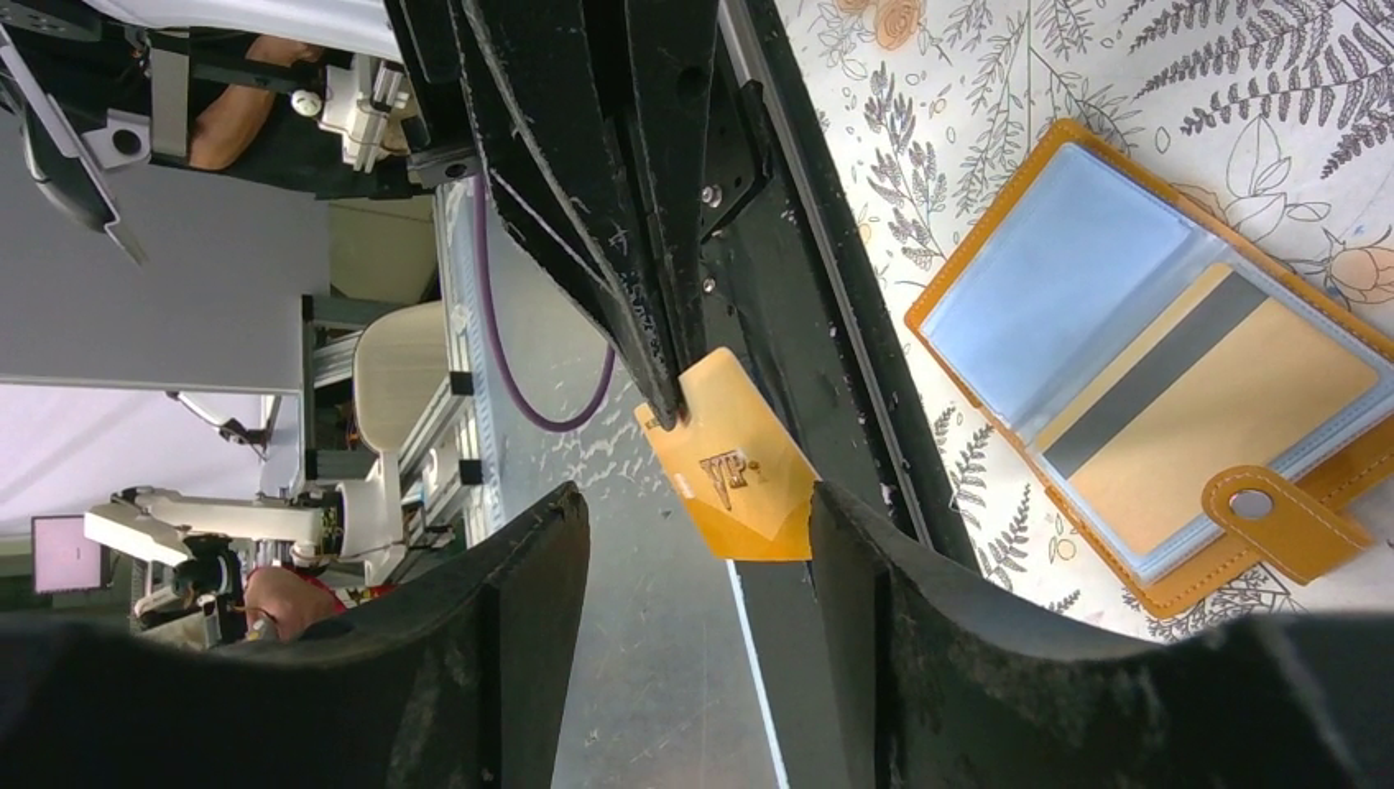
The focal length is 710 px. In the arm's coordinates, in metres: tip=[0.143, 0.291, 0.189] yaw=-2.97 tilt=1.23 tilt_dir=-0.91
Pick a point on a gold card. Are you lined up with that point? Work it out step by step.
Gold card: at (738, 469)
Spot straight below the gripper: (1092, 482)
Gap right in the picture ≈ -0.017 m
Gap up in the picture ≈ 0.004 m
Picture right, in the arm's axes = (cos(yaw), sin(yaw)) = (cos(-2.97), sin(-2.97)) = (-0.985, -0.171)
Picture up, in the arm's axes = (-sin(yaw), cos(yaw)) = (0.171, -0.985)
Move = gap right × picture right + gap up × picture up = -0.017 × (-0.985, -0.171) + 0.004 × (0.171, -0.985) = (0.017, -0.001) m
Goal = tip + move = (0.143, 0.291) + (0.017, -0.001) = (0.160, 0.290) m
Distance to move = √(0.017² + (-0.001)²) = 0.017 m
Lined up (within 0.02 m)? 0.017 < 0.02, so yes
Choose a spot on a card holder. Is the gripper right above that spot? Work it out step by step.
Card holder: at (1164, 369)
Spot straight below the gripper: (1092, 482)
Gap right in the picture ≈ 0.027 m
Gap up in the picture ≈ 0.036 m
Picture right, in the arm's axes = (cos(yaw), sin(yaw)) = (cos(-2.97), sin(-2.97)) = (-0.985, -0.171)
Picture up, in the arm's axes = (-sin(yaw), cos(yaw)) = (0.171, -0.985)
Move = gap right × picture right + gap up × picture up = 0.027 × (-0.985, -0.171) + 0.036 × (0.171, -0.985) = (-0.020, -0.040) m
Goal = tip + move = (0.143, 0.291) + (-0.020, -0.040) = (0.123, 0.251) m
Distance to move = √((-0.020)² + (-0.040)²) = 0.045 m
Lined up (within 0.02 m)? 0.045 ≥ 0.02, so no
